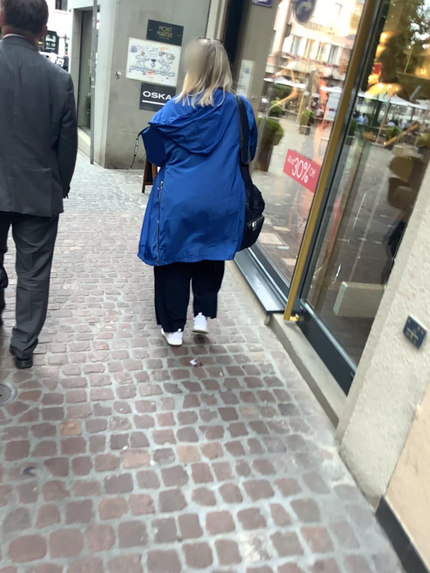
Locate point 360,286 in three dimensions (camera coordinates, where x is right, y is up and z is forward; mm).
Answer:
(973, -42, 3154)

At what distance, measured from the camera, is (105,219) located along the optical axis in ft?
15.9

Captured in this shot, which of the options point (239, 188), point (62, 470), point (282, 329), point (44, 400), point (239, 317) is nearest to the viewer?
point (62, 470)

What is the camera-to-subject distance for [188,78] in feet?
7.19

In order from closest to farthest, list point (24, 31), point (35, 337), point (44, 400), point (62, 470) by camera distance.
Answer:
point (62, 470), point (24, 31), point (44, 400), point (35, 337)

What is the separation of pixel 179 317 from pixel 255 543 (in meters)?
1.41

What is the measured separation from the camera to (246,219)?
2.44m

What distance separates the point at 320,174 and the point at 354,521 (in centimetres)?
174

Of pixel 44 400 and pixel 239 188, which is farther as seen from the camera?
pixel 239 188

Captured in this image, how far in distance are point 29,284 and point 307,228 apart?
158 cm

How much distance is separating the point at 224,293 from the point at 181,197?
142 centimetres

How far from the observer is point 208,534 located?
1.58 m

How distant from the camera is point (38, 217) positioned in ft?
7.10

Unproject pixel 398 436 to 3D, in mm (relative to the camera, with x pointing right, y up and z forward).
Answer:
(649, -550, 1670)

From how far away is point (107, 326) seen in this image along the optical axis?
2857 mm

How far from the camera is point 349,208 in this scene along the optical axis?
279 cm

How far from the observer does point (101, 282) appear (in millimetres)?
3473

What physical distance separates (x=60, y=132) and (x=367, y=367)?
5.31 ft

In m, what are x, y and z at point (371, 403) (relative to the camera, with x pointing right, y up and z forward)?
(0.61, -0.47, 1.83)

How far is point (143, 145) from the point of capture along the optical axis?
2.35m

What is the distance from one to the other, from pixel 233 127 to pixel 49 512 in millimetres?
1756

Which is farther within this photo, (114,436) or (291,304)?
(291,304)
